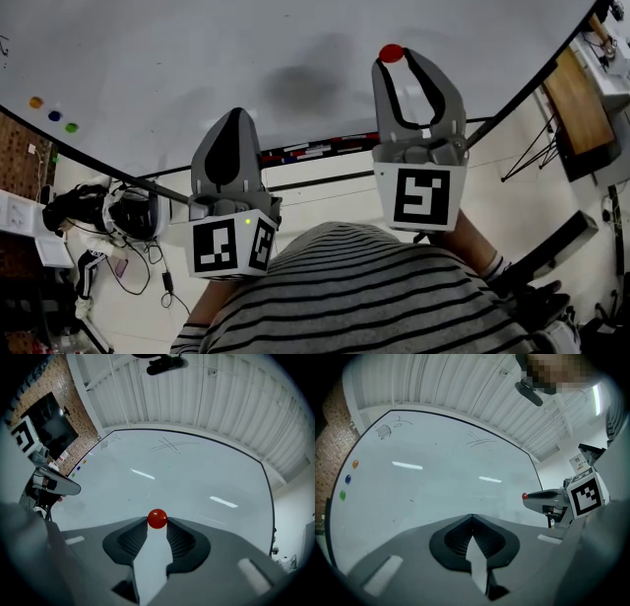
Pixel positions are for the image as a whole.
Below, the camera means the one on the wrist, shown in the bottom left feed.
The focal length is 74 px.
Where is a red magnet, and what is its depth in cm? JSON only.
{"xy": [156, 519], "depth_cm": 8.3}
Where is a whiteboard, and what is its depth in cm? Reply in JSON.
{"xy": [207, 472], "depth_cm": 29.4}
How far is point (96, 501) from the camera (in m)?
0.269
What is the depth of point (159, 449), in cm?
40.9
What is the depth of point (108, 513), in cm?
24.0
